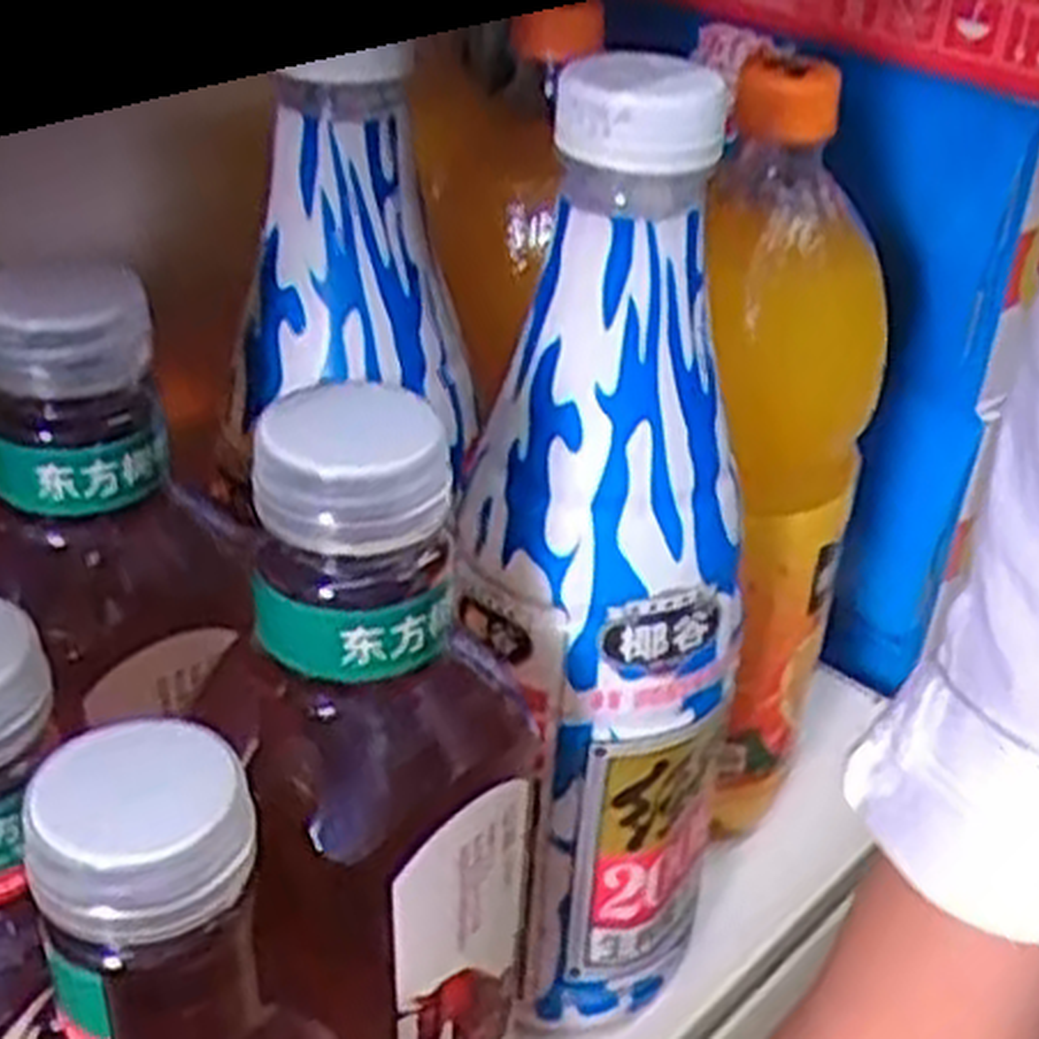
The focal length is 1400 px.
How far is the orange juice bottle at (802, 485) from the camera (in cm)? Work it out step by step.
Opposite edges: (763, 48), (768, 810)
True size ≈ 25.5 cm
Apparent size = √((768 - 763)² + (810 - 48)²) = 762 px
Distance = focal length × true size / apparent size = 1400 × 25.5 / 762 = 46.9 cm
